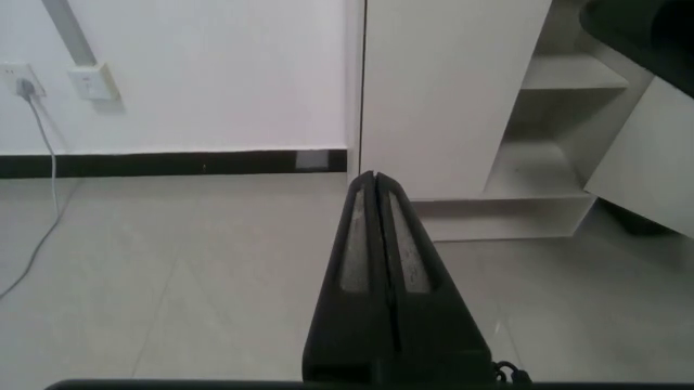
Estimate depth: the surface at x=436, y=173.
The depth is 57.6cm.
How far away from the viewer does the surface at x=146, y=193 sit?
About 78.9cm from the camera.
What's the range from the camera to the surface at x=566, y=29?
It's 64.9cm away.
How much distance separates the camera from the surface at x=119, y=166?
Close to 80.8cm.
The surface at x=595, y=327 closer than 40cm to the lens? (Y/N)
N
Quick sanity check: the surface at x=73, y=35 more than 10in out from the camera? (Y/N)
Y
